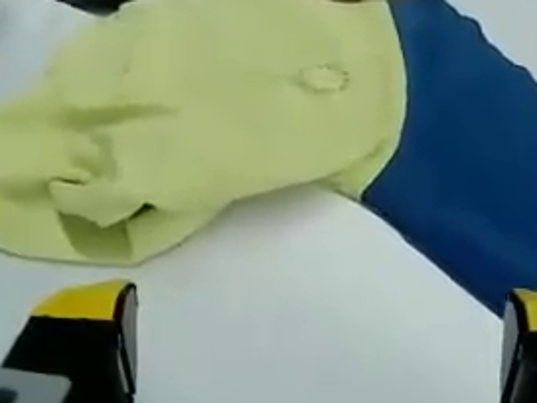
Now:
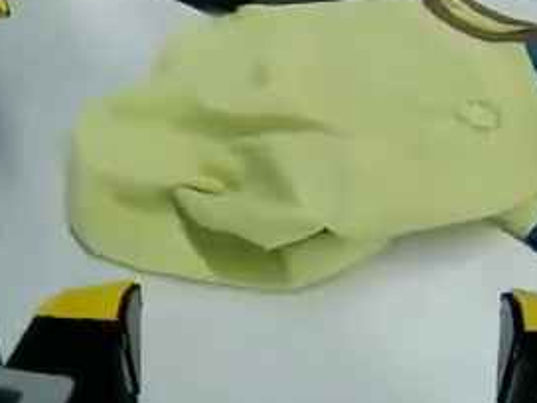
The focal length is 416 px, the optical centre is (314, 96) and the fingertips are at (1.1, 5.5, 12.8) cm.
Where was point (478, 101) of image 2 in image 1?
[327, 64]
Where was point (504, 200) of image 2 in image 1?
[337, 161]
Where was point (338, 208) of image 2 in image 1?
[161, 184]
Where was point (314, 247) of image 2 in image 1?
[146, 222]
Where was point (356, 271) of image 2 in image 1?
[190, 242]
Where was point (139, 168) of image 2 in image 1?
[17, 167]
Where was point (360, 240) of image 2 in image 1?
[185, 212]
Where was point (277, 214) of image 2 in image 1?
[112, 194]
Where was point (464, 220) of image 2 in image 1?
[289, 184]
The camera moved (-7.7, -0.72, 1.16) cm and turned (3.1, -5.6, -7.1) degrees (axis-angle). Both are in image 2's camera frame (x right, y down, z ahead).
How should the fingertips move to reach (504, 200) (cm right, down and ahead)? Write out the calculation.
Match in image 1: (337, 161)
Lens distortion: too large to triangulate
Estimated depth ~ 20.0 cm
Right of the camera ~ 10.1 cm
Down from the camera ~ 5.5 cm
From the fingertips = (right, down, depth) - fingertips = (10.1, 5.5, 20.0) - (1.1, 5.5, 12.8) = (9.0, 0.0, 7.2) cm
Between the fingers? no
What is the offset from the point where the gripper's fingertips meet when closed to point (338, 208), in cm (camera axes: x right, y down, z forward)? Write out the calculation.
Match in image 1: (161, 184)
Lens distortion: too large to triangulate
Estimated depth ~ 19.4 cm
Right of the camera = (x - centre x) * depth / focal length = (338 - 314) * 19.4 / 416 = 1.1 cm
Down from the camera = (y - centre y) * depth / focal length = (208 - 96) * 19.4 / 416 = 5.2 cm
From the fingertips = (right, down, depth) - fingertips = (1.1, 5.2, 19.4) - (1.1, 5.5, 12.8) = (0.0, -0.3, 6.6) cm
Between the fingers? no
